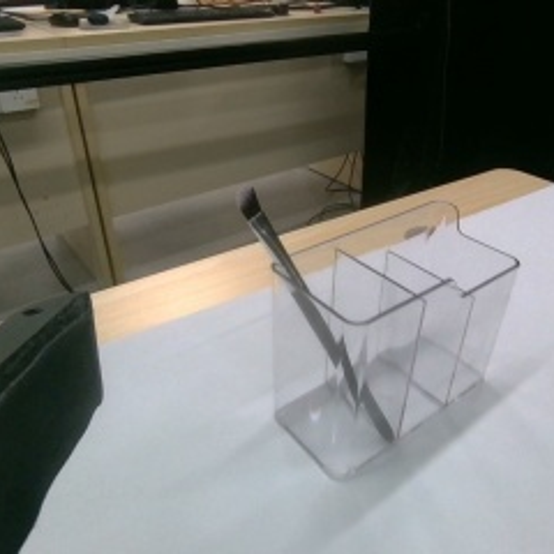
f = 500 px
(1) For my lab report, what is the width of the organizer at [382, 338]? A rough figure will do. Answer in a sentence.
Solution: The span of the organizer at [382, 338] from edge to edge is 0.15 m.
(2) What's the depth of the organizer at [382, 338] in this frame? A rough figure will do. Answer in a sentence.
Solution: The photo places the organizer at [382, 338] at a depth of 0.21 m.
(3) For the brush at [259, 225] and the outlet at [8, 105], whose distance to the camera is larger? Answer in a sentence.
Solution: Given the brush at [259, 225] and the outlet at [8, 105], the farther one from the lens is the outlet.
